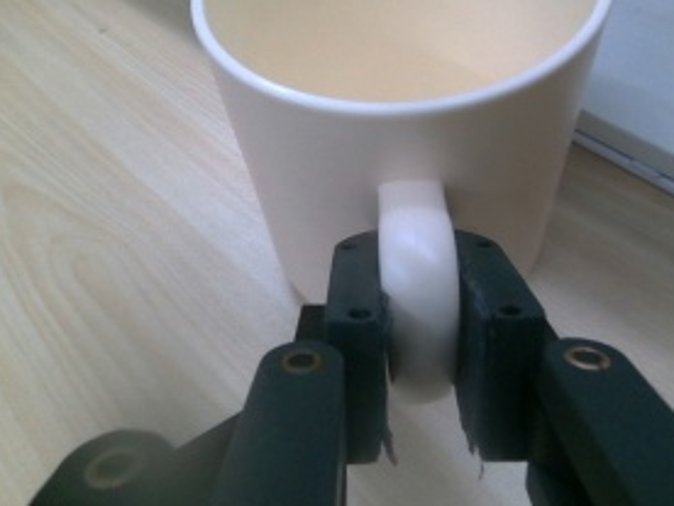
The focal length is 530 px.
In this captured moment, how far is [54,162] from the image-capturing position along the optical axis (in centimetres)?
21.7

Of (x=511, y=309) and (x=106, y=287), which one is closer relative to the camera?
(x=511, y=309)

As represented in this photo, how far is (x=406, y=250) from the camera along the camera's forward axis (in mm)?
82

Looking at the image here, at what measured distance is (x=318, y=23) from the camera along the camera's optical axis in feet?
0.538

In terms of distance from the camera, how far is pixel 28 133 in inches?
9.03

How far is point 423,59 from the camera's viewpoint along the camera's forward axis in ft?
0.581

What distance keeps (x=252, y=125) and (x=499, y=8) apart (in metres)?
0.096

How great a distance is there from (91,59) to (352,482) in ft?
0.733

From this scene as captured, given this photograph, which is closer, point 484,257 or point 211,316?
point 484,257

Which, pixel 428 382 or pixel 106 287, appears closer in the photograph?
pixel 428 382

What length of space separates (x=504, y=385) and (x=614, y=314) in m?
0.098

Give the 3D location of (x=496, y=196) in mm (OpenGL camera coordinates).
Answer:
(31, 11, -102)

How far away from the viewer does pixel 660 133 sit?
0.164 meters

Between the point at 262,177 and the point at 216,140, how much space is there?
0.100 m

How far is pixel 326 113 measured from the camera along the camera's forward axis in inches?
3.38

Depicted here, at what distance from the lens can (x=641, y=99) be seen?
0.173 metres

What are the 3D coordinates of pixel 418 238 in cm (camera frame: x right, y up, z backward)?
(1.3, 0.2, -8.3)

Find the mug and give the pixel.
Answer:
(404, 99)
